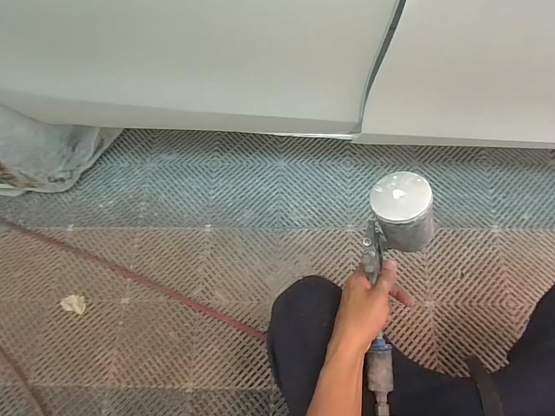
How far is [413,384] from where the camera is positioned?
1.674 feet

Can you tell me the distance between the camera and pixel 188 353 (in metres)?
0.84

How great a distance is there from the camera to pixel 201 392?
0.81 m

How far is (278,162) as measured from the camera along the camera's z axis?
3.322 ft

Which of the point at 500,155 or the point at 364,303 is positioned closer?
the point at 364,303

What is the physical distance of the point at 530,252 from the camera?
2.767 feet

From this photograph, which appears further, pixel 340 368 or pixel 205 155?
pixel 205 155

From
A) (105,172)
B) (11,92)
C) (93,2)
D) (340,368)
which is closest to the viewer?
(340,368)

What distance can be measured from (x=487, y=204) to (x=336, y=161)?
447mm

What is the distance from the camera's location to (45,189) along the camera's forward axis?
39.33 inches

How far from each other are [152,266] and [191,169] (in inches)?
11.99

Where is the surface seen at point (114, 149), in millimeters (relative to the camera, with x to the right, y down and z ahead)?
(-502, -181, 1078)

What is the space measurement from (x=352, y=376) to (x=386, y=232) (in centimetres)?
19.8

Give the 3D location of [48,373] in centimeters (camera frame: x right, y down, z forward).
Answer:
(-55.6, 40.6, 85.9)

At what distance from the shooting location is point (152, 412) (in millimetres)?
800

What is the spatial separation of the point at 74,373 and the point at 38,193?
52.7 centimetres

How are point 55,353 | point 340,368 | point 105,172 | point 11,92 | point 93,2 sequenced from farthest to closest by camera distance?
point 105,172 > point 55,353 > point 11,92 > point 93,2 > point 340,368

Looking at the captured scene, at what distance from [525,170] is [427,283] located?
0.46m

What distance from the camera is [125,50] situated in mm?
771

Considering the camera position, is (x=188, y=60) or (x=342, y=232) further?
(x=342, y=232)

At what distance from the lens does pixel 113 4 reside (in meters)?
0.71

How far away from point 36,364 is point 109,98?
0.67 metres

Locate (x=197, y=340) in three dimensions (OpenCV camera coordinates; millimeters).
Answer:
(-197, 331, 848)
